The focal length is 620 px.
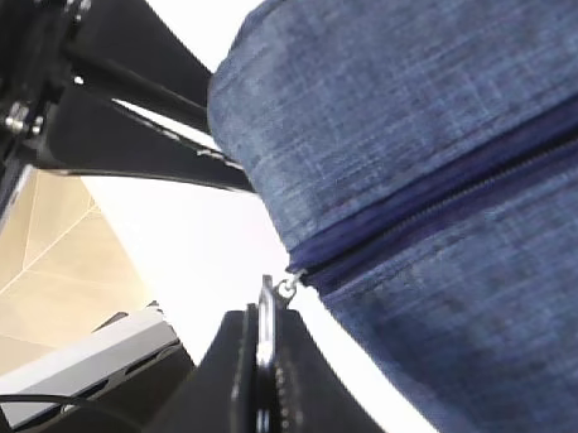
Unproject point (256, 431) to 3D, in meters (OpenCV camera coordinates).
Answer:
(-0.005, 0.035, 0.100)

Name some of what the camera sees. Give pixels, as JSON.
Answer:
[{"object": "lunch bag", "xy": [490, 126]}]

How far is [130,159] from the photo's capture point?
175mm

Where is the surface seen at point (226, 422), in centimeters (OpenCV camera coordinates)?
(-0.8, 2.6, 7.8)

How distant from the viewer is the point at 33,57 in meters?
0.166

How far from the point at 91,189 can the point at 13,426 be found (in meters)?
0.475

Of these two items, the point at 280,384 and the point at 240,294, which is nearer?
the point at 280,384

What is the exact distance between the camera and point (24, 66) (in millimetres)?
166

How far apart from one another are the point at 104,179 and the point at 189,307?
0.345 feet

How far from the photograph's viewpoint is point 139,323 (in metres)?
1.037

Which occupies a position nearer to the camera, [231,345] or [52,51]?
[231,345]

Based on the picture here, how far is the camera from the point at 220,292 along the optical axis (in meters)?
0.365

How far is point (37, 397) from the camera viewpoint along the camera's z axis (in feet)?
2.323

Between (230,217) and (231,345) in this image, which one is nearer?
(231,345)

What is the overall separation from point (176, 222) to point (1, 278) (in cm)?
121.3

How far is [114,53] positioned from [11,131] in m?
0.035

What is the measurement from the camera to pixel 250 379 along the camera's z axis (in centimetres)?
9.3

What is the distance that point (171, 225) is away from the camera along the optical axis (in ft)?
1.250
